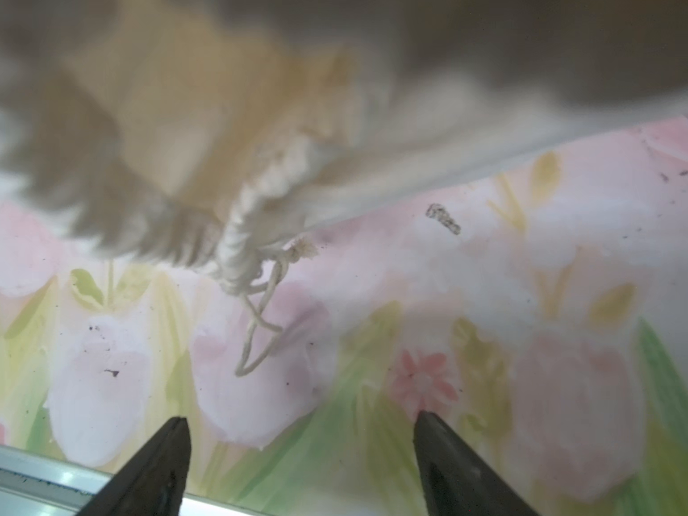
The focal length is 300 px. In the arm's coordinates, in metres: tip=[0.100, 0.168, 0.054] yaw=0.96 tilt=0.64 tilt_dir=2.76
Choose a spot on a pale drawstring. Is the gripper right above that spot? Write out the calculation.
Pale drawstring: at (302, 250)
Where the gripper would land: (317, 395)
Offset right in the image ≈ -0.008 m
Offset up in the image ≈ 0.063 m
Image right, in the arm's axes = (cos(yaw), sin(yaw)) = (cos(0.96), sin(0.96)) = (0.574, 0.819)
Image up, in the arm's axes = (-sin(yaw), cos(yaw)) = (-0.819, 0.574)
Move = offset right * image right + offset up * image up = -0.008 * (0.574, 0.819) + 0.063 * (-0.819, 0.574) = (-0.056, 0.030) m
Goal = tip + move = (0.100, 0.168) + (-0.056, 0.030) = (0.044, 0.198) m
Length of the move = sqrt((-0.056)^2 + 0.030^2) = 0.064 m
Lined up (within 0.02 m)? 0.064 >= 0.02, so no
